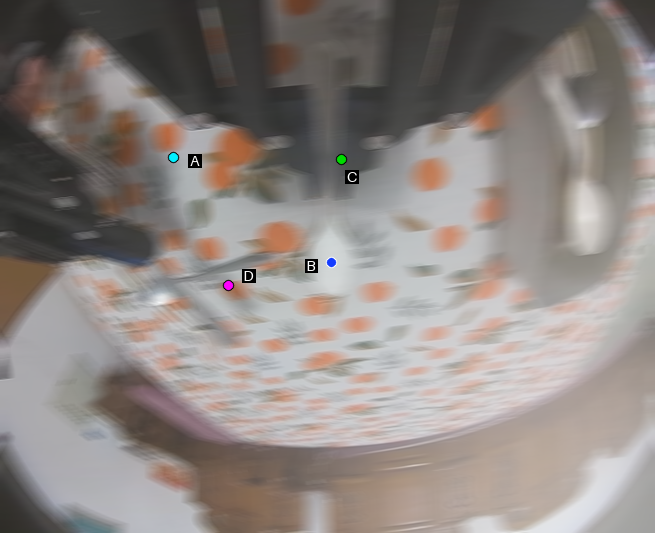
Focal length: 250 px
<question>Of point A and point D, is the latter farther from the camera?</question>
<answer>yes</answer>
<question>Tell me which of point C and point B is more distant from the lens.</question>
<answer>point B</answer>
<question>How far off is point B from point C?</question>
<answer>7.8 centimetres</answer>
